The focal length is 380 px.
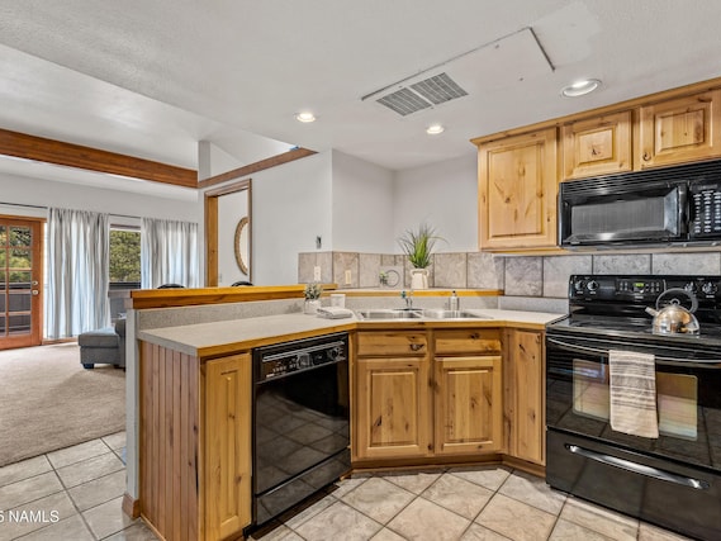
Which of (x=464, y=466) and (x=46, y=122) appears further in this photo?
(x=46, y=122)

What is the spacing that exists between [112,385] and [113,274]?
3509 millimetres

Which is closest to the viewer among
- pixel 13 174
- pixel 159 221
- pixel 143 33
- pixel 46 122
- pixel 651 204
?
pixel 143 33

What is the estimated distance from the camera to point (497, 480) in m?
2.11

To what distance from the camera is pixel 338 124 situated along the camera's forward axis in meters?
2.54

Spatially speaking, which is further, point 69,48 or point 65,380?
point 65,380

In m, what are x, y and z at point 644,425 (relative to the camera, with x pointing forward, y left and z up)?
(1.73, -1.32, -0.72)

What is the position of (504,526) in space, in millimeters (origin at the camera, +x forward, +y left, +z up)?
(1732, -669, -1185)

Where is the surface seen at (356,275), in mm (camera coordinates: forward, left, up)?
(3217, 31, -43)

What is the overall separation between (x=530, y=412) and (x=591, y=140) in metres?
1.65

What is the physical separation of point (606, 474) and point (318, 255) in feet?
7.68

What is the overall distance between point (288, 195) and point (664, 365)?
2.90 metres

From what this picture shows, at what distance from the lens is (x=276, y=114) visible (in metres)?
2.38

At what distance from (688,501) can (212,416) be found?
211 cm

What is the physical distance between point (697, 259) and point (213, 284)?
4.48 metres

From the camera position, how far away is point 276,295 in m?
2.49

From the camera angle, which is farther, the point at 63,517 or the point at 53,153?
the point at 53,153

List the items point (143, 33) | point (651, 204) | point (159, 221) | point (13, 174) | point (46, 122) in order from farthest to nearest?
point (159, 221) > point (13, 174) > point (46, 122) > point (651, 204) > point (143, 33)

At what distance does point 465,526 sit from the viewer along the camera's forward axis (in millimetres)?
1730

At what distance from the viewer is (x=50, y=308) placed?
5.81m

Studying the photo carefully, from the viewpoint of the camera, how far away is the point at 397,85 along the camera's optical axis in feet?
6.52

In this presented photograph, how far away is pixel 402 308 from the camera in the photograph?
284 cm

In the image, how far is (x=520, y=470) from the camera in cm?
221
